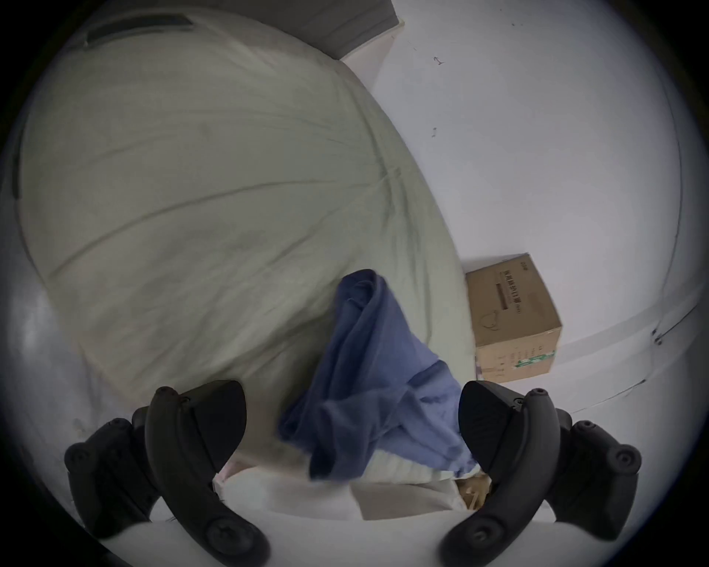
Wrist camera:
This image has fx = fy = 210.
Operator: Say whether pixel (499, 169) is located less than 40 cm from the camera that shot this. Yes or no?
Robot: no
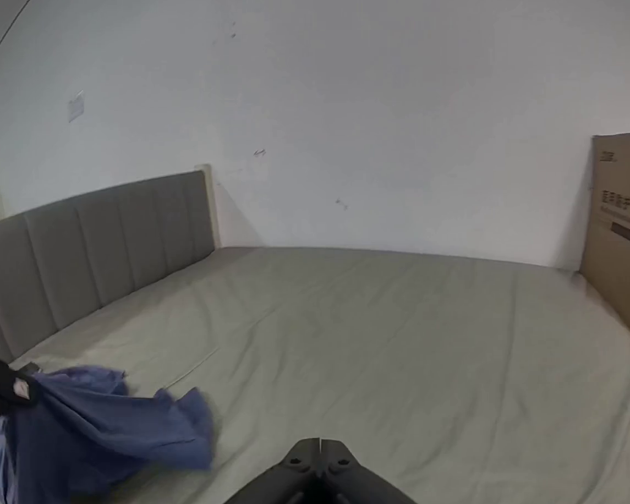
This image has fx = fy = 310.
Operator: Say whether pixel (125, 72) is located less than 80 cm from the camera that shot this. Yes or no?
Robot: no
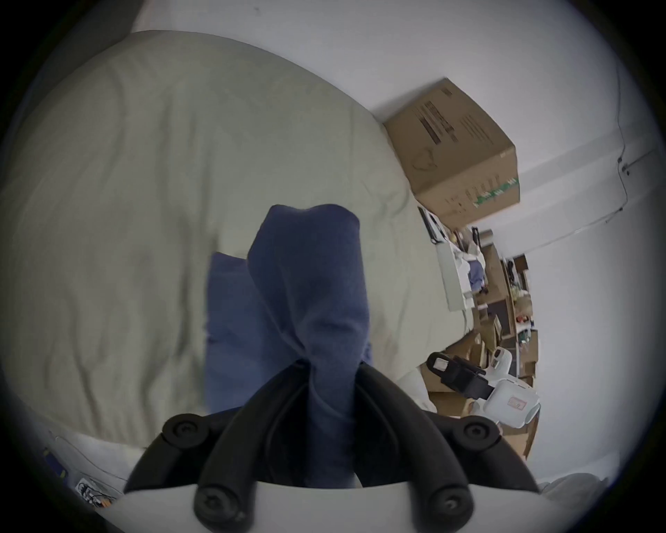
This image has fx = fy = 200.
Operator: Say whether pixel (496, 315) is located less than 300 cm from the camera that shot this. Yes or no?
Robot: yes
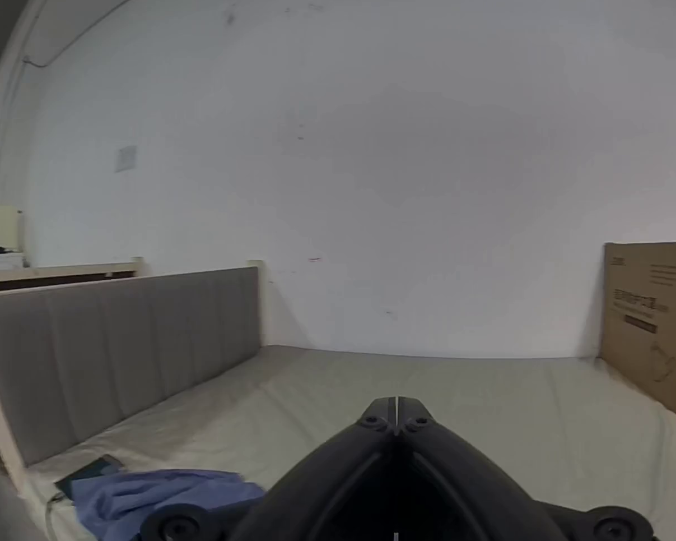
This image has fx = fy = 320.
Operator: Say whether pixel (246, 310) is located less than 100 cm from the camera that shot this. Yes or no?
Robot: no
